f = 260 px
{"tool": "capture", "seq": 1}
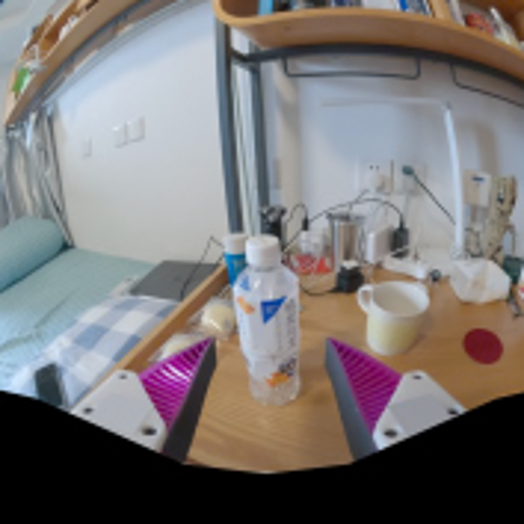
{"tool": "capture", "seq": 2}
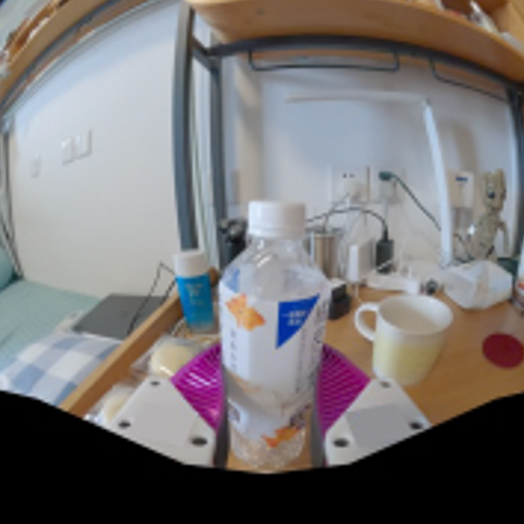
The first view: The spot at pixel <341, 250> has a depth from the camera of 534 mm.
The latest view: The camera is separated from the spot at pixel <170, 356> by 260 mm.
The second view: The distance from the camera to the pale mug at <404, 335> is 215 mm.
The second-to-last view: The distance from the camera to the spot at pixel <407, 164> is 522 mm.
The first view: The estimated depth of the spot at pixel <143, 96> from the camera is 706 mm.
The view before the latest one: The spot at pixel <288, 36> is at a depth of 349 mm.
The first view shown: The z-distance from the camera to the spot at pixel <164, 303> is 543 mm.
